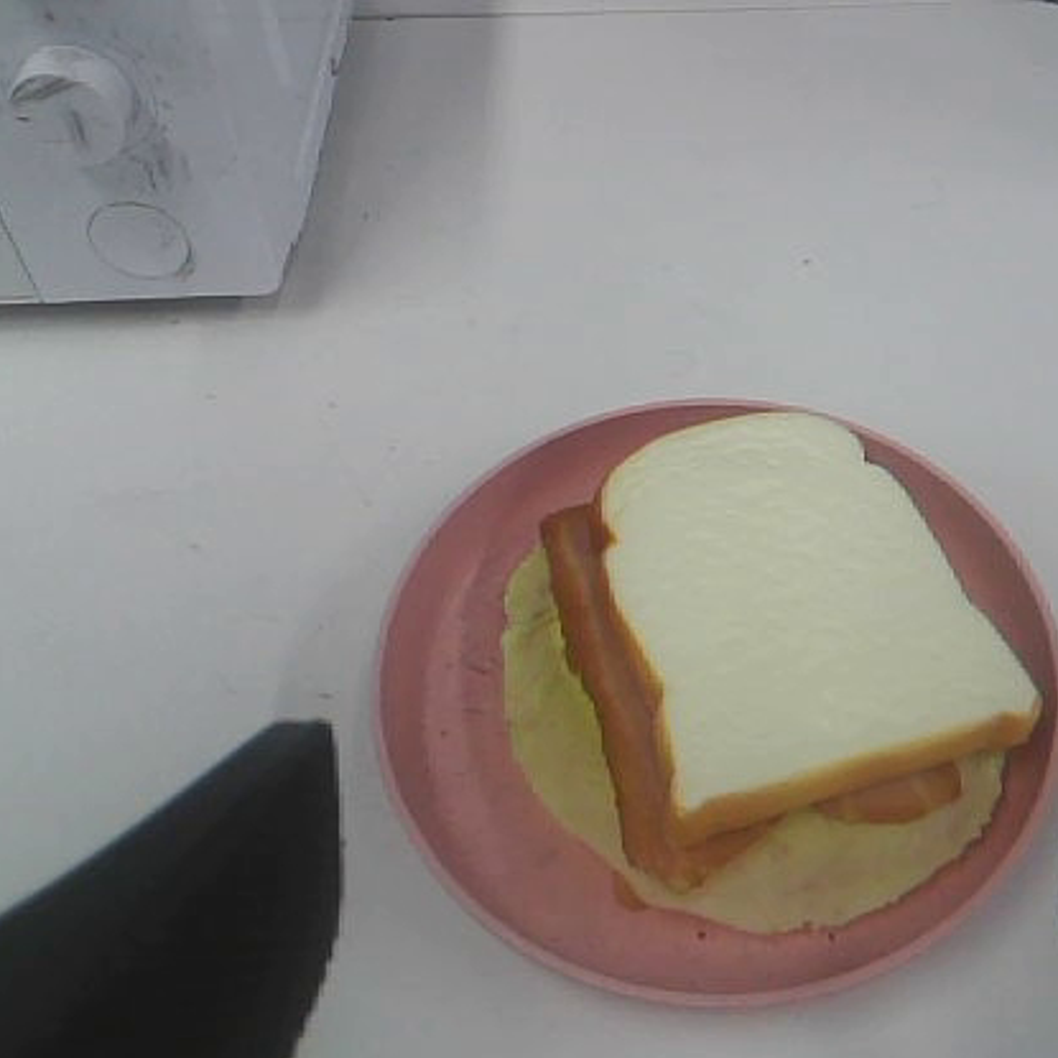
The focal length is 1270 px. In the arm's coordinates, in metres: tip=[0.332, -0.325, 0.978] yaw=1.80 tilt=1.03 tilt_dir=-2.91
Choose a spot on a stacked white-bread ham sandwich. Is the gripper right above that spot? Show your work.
Stacked white-bread ham sandwich: at (771, 641)
Going straight down, the gripper lands: below the picture
Error right in the picture: about 0.025 m
Error up in the picture: about 0.140 m
Picture right, in the arm's axes = (cos(yaw), sin(yaw)) = (cos(1.80), sin(1.80)) = (-0.227, 0.974)
Picture up, in the arm's axes = (-sin(yaw), cos(yaw)) = (-0.974, -0.227)
Move = error right * picture right + error up * picture up = 0.025 * (-0.227, 0.974) + 0.140 * (-0.974, -0.227) = (-0.142, -0.007) m
Goal = tip + move = (0.332, -0.325) + (-0.142, -0.007) = (0.190, -0.332) m
Distance to move = sqrt((-0.142)^2 + (-0.007)^2) = 0.142 m
Lined up (within 0.02 m)? 0.142 >= 0.02, so no
